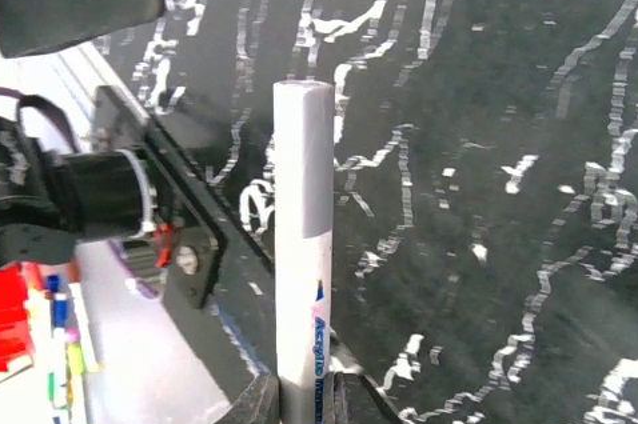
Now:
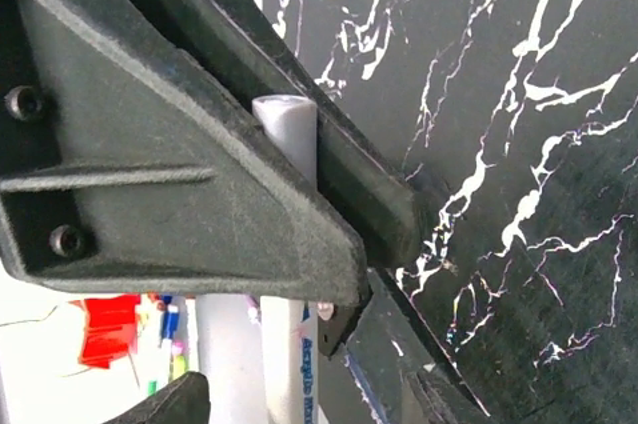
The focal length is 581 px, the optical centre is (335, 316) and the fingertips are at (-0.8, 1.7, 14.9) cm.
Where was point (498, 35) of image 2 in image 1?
out of view
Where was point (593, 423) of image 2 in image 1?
[408, 317]
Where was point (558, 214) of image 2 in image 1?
[357, 133]
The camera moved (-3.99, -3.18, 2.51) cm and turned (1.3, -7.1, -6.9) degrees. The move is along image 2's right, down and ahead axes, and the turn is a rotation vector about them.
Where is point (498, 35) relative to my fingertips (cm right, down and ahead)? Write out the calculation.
Same point in image 1: out of view, so can't triangulate
Estimated depth ≈ 25.3 cm
Right of the camera ≈ 7.2 cm
Down from the camera ≈ -12.4 cm
Offset = (right, down, depth) - fingertips = (7.2, -12.4, 25.3) - (-0.8, 1.7, 14.9) = (8.0, -14.1, 10.4) cm
Between the fingers? no
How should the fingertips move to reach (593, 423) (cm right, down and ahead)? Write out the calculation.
Same point in image 1: (408, 317)
Lens distortion: small
With the camera's turn undone = (408, 317) rotated by (-1.3, 7.1, 6.9) degrees = (481, 344)
Disparity in x = 481 - 593 = -112 px
Pixels from centre = 481 - 335 = 146 px
Depth = (focal length * move right - pixels from centre * move ahead) / disparity = (581 * (-3.99) - 146 * 2.51) / (-112) = (-2318.19 - 366.46) / (-112) = -2684.65 / (-112) = 24.0 cm
Right of the camera = (x - centre x) * depth / focal length = (593 - 335) * 24.0 / 581 = 10.7 cm
Down from the camera = (y - centre y) * depth / focal length = (423 - 316) * 24.0 / 581 = 4.4 cm
Offset = (right, down, depth) - fingertips = (10.7, 4.4, 24.0) - (-0.8, 1.7, 14.9) = (11.5, 2.7, 9.1) cm
Between the fingers? no
